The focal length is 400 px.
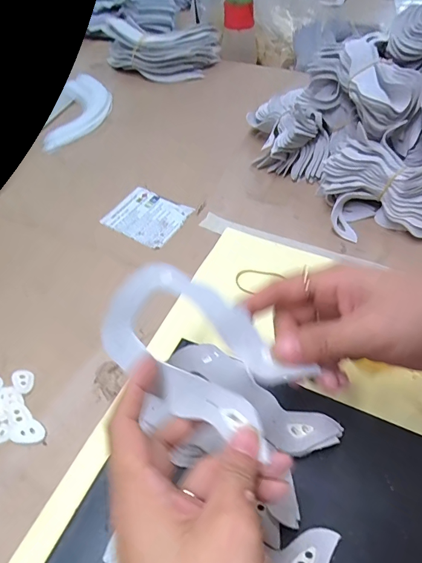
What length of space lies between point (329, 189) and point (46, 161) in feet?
1.224

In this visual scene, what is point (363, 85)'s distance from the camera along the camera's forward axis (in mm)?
400

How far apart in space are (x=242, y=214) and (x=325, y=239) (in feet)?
0.321

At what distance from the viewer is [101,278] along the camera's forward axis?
16.74 inches

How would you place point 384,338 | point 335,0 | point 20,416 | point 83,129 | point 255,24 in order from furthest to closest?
1. point 335,0
2. point 255,24
3. point 83,129
4. point 20,416
5. point 384,338

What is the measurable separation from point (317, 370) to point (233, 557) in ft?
0.381

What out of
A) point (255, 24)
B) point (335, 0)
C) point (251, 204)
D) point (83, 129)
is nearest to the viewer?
point (251, 204)

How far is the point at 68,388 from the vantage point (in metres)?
0.347

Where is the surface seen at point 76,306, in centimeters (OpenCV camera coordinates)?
(-13.7, 2.6, 40.8)

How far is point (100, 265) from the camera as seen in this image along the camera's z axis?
0.436 metres

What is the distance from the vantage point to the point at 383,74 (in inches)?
15.90

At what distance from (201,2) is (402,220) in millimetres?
549

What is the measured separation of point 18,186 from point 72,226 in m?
0.108

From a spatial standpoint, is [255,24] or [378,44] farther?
[255,24]

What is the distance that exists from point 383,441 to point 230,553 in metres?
0.178

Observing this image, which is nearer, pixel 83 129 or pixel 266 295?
pixel 266 295

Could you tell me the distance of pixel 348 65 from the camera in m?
0.413

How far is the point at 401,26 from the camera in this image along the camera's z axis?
0.428 metres

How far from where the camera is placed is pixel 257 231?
44.8cm

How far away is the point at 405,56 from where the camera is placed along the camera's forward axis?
42.8 centimetres

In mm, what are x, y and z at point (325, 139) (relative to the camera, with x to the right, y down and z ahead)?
(139, -172, 485)

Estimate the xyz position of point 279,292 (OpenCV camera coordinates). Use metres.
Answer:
(0.043, 0.007, 0.251)
